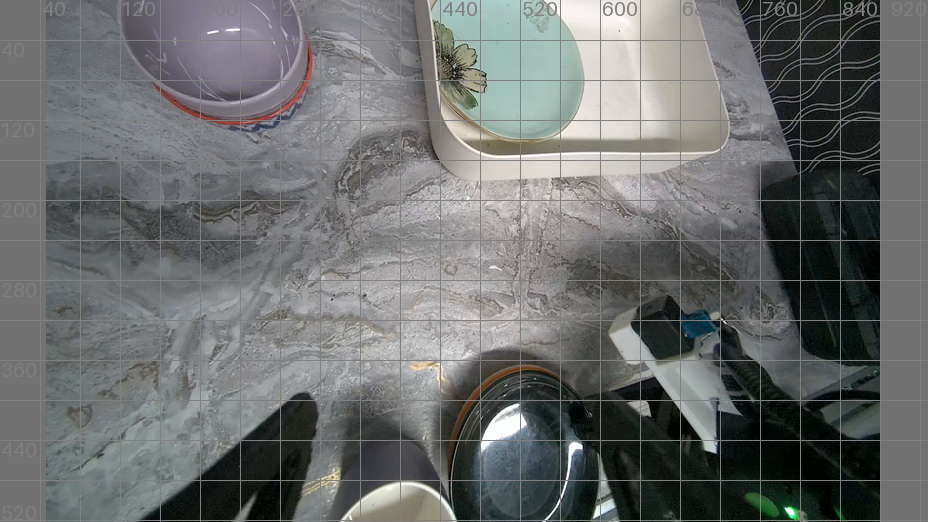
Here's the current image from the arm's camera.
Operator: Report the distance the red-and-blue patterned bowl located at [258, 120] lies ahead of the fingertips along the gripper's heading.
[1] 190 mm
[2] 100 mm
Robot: 1
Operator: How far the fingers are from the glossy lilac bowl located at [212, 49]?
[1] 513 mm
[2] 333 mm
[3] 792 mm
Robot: 2
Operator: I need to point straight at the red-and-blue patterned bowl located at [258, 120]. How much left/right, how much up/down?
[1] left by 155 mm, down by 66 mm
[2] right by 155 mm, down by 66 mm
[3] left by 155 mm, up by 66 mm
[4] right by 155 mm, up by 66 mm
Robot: 3
